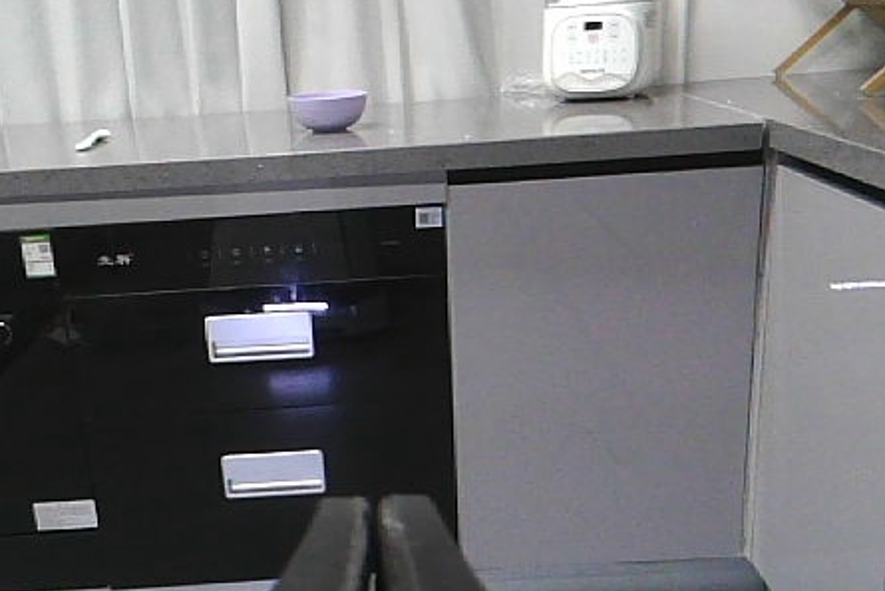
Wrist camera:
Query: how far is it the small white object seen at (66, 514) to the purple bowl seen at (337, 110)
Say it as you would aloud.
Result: thirty-one inches
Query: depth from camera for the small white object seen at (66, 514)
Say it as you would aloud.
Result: sixty-four inches
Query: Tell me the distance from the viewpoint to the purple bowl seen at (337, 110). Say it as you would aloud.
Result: sixty-two inches
